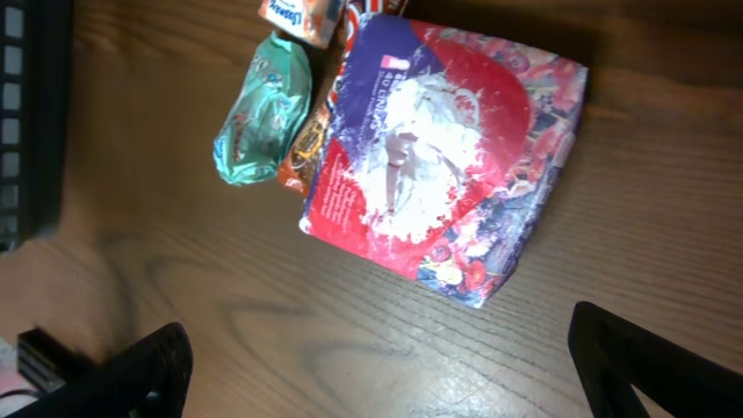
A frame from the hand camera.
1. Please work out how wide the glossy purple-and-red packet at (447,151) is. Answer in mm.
Somewhere near 114 mm.
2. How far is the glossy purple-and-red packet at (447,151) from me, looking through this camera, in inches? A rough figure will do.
The glossy purple-and-red packet at (447,151) sits about 7 in away.
